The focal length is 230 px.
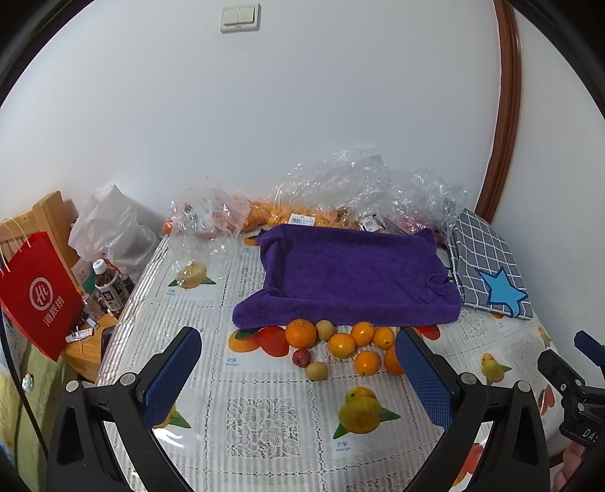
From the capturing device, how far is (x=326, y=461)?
0.583 feet

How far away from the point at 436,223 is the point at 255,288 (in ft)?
1.425

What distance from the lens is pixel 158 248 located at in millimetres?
444

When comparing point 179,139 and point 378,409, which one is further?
point 179,139

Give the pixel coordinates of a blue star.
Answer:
(503,292)

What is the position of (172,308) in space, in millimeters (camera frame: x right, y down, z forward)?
(-203, 74, 329)

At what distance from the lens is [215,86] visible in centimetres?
40.3

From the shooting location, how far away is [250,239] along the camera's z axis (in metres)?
0.486

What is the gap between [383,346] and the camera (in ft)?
0.918

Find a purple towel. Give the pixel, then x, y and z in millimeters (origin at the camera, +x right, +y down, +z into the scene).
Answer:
[351,276], at (95, 26, 413)

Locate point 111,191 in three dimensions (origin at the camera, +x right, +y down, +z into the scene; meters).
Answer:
(-0.428, -0.161, 0.383)

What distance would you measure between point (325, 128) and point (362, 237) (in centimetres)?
27.8

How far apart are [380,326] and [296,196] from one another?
0.353 meters

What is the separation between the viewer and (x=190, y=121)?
0.448 meters

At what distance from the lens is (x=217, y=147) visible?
0.498 m

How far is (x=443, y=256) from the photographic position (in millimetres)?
492

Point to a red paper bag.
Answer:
(38, 295)

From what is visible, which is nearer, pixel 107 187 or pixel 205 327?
pixel 205 327

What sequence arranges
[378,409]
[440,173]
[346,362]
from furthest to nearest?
[440,173]
[346,362]
[378,409]

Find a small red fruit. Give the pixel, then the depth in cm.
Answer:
[300,358], 26.9 cm

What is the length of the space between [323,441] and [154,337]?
0.267 m
